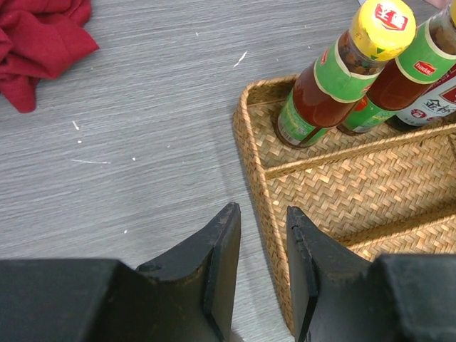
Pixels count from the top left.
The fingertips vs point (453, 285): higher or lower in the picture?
higher
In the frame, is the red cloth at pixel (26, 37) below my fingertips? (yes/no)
no
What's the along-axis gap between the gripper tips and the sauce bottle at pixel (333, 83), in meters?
0.093
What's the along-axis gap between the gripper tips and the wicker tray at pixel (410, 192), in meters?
0.128
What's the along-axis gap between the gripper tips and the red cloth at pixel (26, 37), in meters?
0.185
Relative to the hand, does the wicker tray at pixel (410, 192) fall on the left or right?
right
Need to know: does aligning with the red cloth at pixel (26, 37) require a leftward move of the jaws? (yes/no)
yes
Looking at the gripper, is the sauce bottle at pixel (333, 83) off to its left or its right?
right
